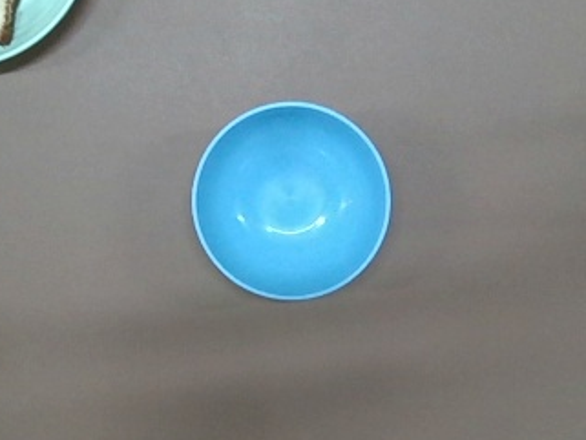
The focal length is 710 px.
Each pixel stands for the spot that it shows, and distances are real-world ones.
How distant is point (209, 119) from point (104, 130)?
0.077 m

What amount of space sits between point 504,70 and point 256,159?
192 millimetres

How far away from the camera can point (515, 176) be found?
535 mm

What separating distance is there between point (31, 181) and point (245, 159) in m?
0.159

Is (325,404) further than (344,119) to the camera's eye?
Yes

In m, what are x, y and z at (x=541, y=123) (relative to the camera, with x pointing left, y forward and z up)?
(-0.183, 0.531, 0.071)

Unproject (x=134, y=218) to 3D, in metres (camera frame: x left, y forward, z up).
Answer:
(0.119, 0.526, 0.001)

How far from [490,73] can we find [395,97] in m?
0.071

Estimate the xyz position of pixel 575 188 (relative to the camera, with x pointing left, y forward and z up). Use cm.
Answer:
(-21.2, 53.8, 2.3)

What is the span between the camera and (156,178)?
52.4cm

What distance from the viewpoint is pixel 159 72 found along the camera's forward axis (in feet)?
1.690

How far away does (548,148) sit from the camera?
0.534 metres

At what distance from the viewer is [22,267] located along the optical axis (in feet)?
1.728

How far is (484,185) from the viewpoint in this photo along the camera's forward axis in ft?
1.755

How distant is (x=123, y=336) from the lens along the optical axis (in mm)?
537

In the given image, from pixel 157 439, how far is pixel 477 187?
0.315 meters

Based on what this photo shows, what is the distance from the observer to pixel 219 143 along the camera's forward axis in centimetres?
50.1

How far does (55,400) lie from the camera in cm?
54.1

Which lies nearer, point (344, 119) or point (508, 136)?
point (344, 119)

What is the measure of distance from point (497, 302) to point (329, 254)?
5.42 inches
